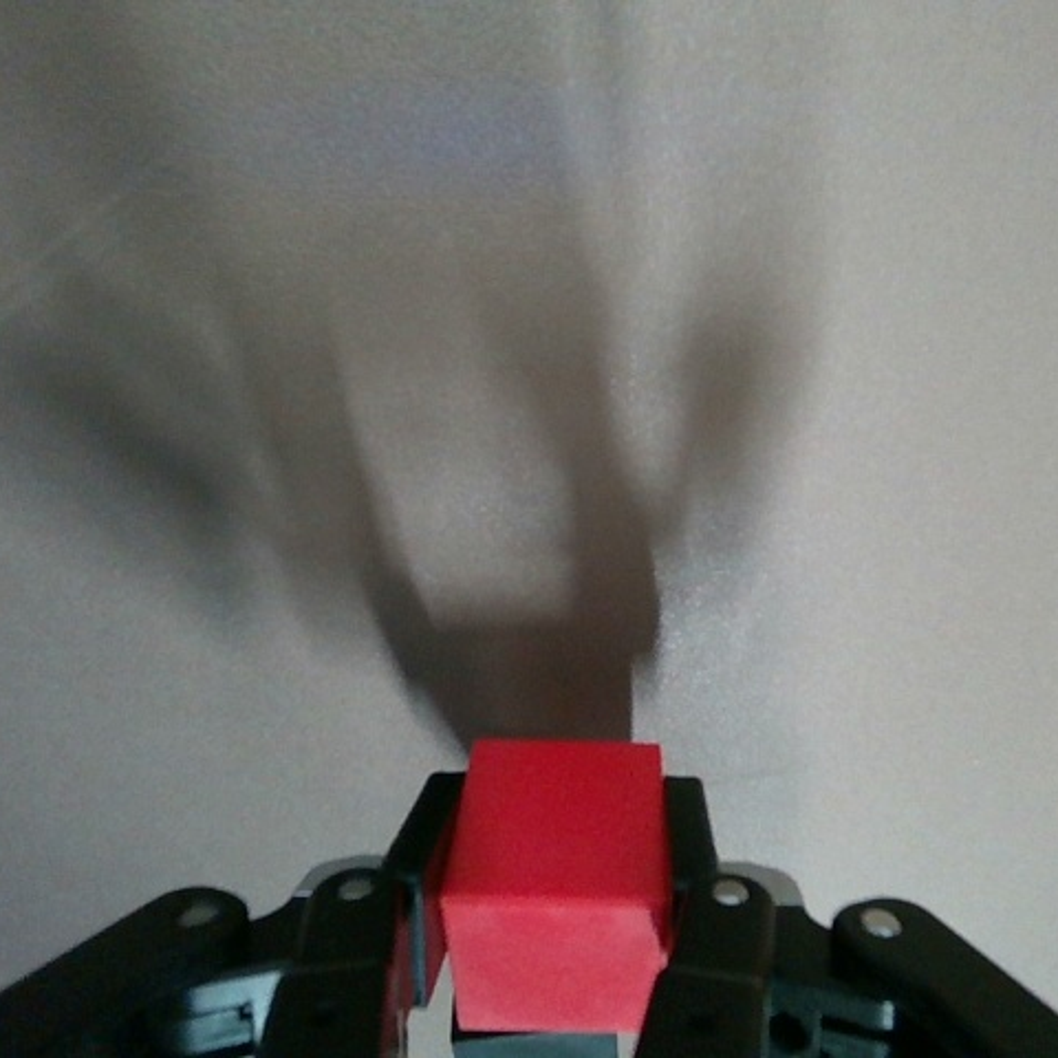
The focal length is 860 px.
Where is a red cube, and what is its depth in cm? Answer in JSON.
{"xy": [554, 902], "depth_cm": 12.7}
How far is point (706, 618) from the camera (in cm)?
16.7
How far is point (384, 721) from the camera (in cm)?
17.4
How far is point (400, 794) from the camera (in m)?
0.186
